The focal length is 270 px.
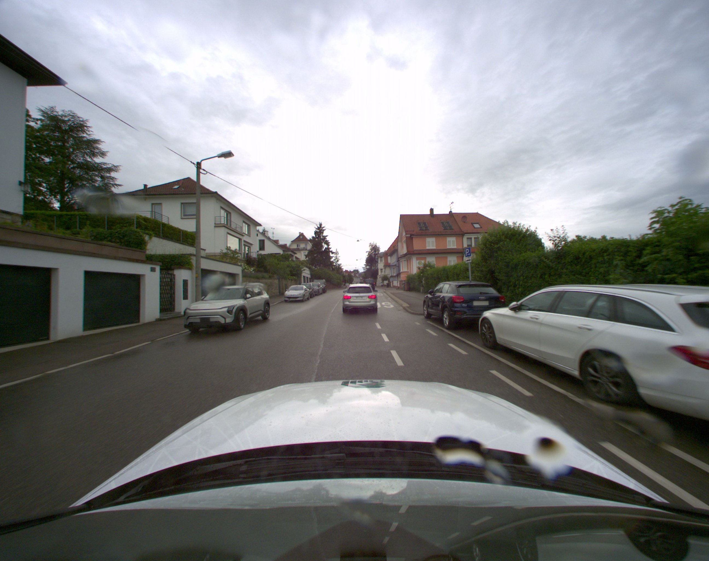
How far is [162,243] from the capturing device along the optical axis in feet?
52.9

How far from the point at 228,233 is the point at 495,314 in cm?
2982

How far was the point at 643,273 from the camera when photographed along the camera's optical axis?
249 inches

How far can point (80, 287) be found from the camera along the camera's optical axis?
331 inches

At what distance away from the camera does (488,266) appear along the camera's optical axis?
13.0 metres

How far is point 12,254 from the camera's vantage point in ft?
22.2

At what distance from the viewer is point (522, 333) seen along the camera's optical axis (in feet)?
15.5

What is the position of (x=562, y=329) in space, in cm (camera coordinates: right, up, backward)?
(294, -72, -383)

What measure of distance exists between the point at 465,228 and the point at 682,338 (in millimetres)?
44339

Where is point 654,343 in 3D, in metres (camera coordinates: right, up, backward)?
(3.00, -0.64, -2.70)

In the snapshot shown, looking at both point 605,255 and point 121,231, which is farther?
point 121,231

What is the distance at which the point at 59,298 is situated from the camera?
25.7 feet

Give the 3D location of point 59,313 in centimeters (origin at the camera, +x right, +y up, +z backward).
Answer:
(-882, -99, -780)

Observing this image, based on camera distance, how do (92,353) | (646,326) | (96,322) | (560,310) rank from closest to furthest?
(646,326)
(560,310)
(92,353)
(96,322)

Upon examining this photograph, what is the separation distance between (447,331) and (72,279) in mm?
11761

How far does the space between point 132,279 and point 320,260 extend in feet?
161

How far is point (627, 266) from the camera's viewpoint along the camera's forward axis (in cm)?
663

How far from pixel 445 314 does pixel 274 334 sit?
540 cm

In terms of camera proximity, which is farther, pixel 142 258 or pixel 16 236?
pixel 142 258

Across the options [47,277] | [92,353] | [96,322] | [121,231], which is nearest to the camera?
[92,353]

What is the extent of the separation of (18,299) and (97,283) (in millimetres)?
2148

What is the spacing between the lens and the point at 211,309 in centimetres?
877

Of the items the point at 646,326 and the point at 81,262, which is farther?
the point at 81,262
